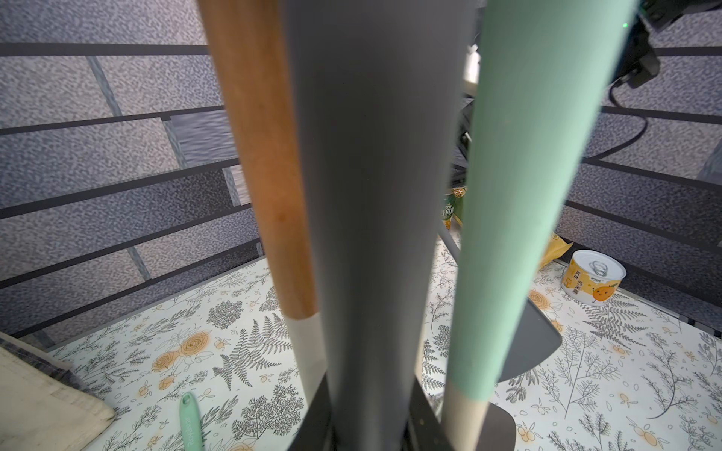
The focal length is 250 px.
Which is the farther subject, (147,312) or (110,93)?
(147,312)

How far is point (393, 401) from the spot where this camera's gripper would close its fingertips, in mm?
41

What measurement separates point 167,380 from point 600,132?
84.0 cm

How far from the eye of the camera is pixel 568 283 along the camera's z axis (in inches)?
18.63

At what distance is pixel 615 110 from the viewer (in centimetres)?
46.7

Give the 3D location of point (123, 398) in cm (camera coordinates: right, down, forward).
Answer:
(-32.6, 22.1, 34.2)

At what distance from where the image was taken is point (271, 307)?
46.2 cm

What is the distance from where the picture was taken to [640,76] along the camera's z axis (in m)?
0.195

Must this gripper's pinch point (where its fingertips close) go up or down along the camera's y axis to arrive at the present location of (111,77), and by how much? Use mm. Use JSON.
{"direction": "up", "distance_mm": 248}

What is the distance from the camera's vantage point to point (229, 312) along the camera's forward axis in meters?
0.456

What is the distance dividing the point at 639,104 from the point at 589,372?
43.3 cm

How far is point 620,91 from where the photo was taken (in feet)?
1.490

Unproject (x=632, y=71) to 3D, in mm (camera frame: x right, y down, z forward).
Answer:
(206, -110, 194)

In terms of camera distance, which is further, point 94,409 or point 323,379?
point 94,409

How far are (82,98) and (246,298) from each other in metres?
0.364

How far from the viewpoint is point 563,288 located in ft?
1.595

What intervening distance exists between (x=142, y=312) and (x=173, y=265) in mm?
89

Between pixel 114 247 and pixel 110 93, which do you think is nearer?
pixel 110 93

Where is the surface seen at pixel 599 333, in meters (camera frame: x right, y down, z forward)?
(0.379, 0.166, 0.409)

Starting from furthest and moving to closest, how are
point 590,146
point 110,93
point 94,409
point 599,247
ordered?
point 599,247, point 590,146, point 110,93, point 94,409

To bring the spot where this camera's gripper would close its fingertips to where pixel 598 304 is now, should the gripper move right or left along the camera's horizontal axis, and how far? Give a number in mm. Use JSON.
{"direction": "right", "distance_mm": 417}

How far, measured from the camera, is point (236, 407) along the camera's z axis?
0.329 m

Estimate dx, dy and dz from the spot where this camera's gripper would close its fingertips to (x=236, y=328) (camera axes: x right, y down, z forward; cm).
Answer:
(-21.7, 11.5, 33.3)

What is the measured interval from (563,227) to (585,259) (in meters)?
0.159

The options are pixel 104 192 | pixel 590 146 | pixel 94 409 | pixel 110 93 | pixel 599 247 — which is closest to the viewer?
pixel 94 409

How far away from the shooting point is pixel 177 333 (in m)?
0.423

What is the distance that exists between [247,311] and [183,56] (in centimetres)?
41.0
